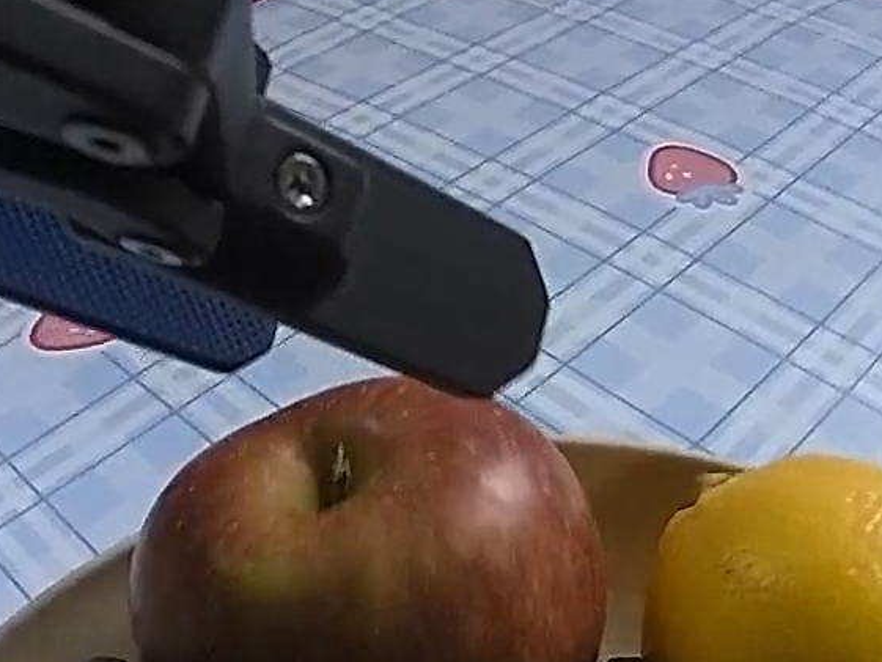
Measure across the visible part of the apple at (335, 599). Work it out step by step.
Physical span ≈ 5.0 cm
Edges: (129, 599), (607, 599)
Apparent span = 607 - 129 = 478 px
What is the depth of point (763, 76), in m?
0.34
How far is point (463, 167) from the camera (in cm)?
31.1
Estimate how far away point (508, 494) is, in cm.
11.5
